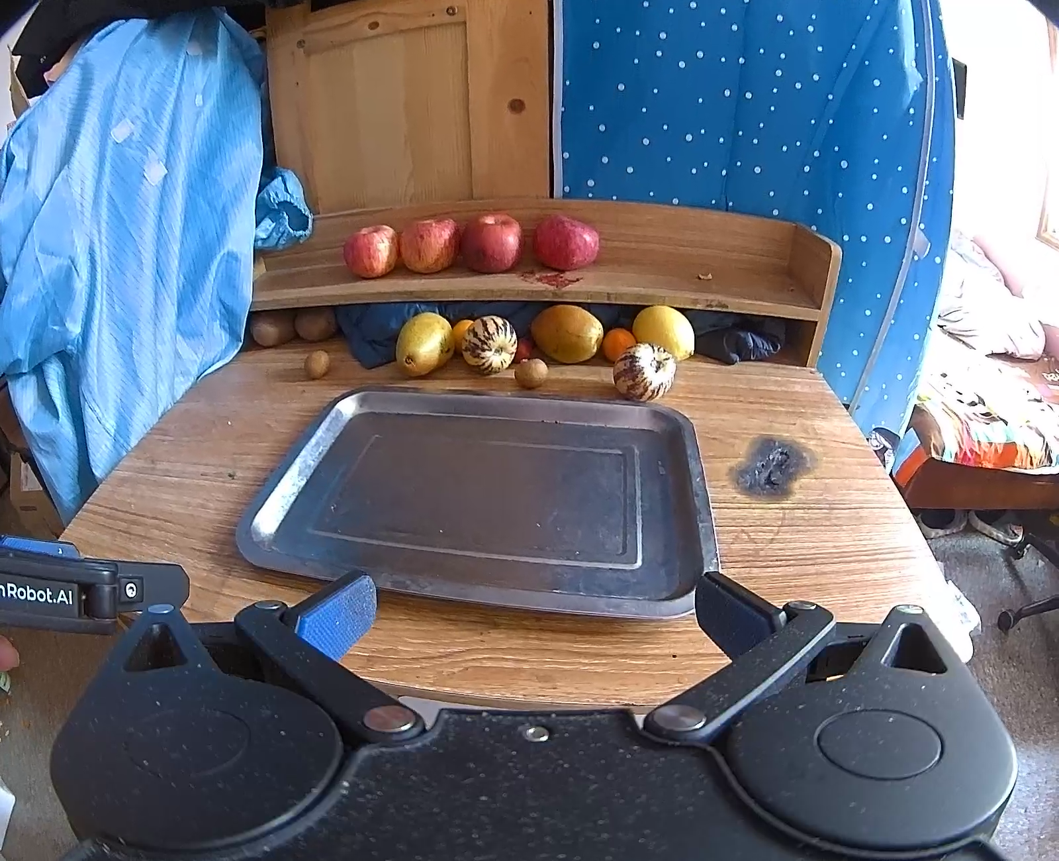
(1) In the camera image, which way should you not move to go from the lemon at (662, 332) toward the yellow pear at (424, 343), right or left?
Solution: right
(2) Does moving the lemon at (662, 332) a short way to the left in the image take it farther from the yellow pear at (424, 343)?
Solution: no
